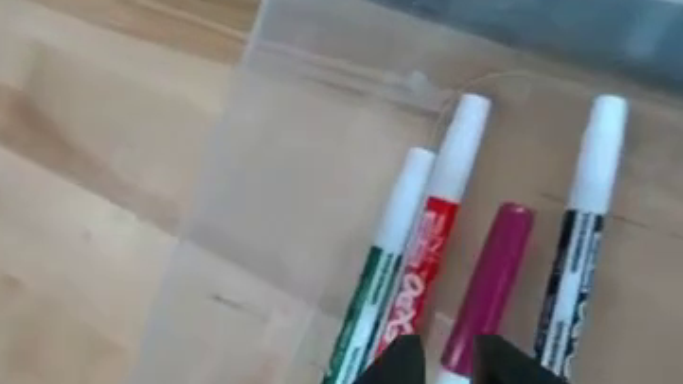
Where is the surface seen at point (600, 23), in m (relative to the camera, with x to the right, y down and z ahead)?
(0.063, -0.041, 0.147)

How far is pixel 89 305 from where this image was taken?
0.746 feet

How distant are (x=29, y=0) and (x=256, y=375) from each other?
0.588 feet

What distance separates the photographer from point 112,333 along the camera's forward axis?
0.725 ft

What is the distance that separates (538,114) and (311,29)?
0.081 m

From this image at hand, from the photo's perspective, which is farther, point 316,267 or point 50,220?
point 50,220

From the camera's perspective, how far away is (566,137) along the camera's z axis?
0.163 m

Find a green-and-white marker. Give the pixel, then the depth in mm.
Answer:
(367,305), 167 mm

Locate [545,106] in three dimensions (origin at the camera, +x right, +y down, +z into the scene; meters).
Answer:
(0.056, -0.023, 0.167)

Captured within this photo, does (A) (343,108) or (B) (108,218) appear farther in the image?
(B) (108,218)

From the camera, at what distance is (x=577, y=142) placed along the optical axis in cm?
16.2

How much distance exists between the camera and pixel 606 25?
14.7cm

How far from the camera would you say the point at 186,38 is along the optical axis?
0.745 ft

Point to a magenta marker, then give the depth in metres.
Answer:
(490, 282), 0.155 metres

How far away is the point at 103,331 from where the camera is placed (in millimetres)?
223

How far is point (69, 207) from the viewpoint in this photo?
238mm

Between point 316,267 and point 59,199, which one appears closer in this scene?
point 316,267

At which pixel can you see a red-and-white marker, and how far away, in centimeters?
[437, 220], 16.5 centimeters

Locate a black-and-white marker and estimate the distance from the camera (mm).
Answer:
[583, 220], 151 mm

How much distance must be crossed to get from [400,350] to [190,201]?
0.138 m

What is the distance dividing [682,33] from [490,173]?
5.8 cm
